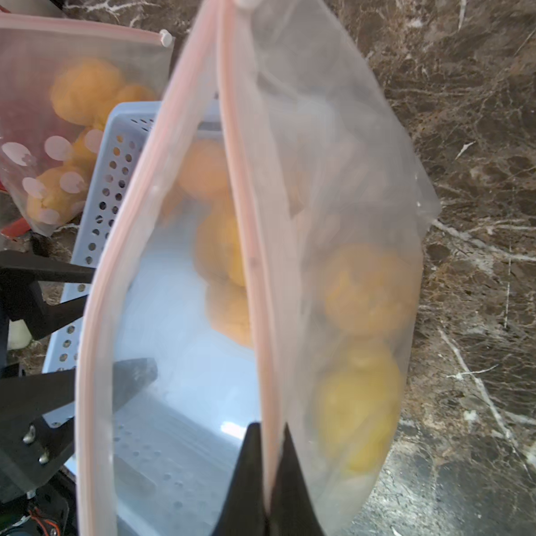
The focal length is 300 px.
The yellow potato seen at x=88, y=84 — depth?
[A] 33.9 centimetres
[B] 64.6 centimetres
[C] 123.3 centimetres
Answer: [A]
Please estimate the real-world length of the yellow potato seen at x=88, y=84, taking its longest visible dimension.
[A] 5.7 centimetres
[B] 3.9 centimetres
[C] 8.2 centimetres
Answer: [C]
